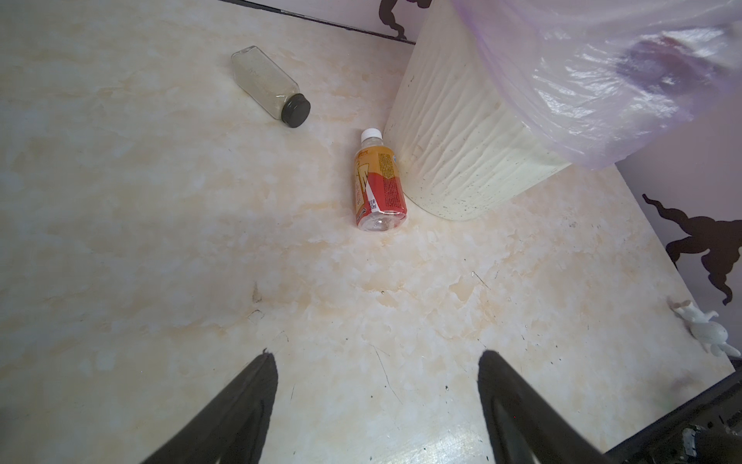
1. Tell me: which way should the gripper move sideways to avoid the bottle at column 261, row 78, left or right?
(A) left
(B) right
B
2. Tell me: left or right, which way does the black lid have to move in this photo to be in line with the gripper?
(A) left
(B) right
B
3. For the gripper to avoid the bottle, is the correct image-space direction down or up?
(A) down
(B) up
A
